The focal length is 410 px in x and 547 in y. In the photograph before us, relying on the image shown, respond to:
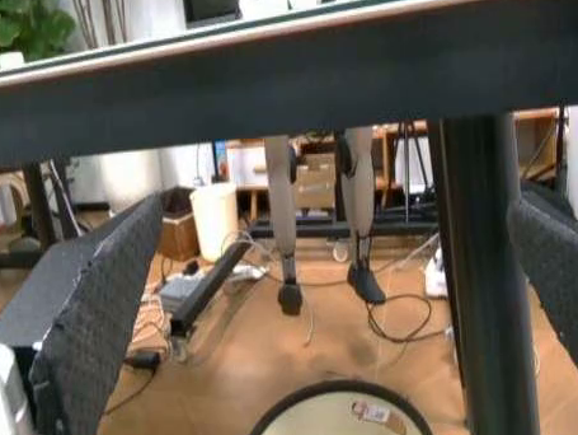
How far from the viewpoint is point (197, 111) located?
23.7 cm

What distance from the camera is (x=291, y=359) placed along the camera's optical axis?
1416 millimetres

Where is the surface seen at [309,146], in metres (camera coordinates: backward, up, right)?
(-2.325, 0.298, 0.118)

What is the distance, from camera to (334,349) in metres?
1.437

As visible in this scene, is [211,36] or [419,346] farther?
[419,346]

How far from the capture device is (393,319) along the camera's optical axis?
1.519 m

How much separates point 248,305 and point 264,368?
37.1cm

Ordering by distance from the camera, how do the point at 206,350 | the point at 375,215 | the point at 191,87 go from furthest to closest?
the point at 375,215
the point at 206,350
the point at 191,87

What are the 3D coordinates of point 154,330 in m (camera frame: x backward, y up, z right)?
(-1.673, -0.341, -0.542)

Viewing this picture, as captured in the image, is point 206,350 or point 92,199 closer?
point 206,350

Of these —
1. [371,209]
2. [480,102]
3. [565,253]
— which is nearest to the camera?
[565,253]

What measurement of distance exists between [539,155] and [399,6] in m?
2.173

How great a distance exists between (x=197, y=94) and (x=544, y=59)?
0.174 metres

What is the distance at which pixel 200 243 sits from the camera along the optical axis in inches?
86.24

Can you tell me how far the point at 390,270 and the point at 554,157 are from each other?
96.0 centimetres

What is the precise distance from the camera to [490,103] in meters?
0.194

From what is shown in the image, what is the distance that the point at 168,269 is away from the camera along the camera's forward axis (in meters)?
2.191

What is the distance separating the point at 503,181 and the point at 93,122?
25.2cm

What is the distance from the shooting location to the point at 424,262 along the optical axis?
1.840m

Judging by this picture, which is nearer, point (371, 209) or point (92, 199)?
point (371, 209)

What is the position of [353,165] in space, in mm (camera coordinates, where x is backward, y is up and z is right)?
(-1189, 111, 189)

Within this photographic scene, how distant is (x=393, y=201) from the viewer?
7.549 feet

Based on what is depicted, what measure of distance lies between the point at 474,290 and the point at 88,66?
0.857 ft
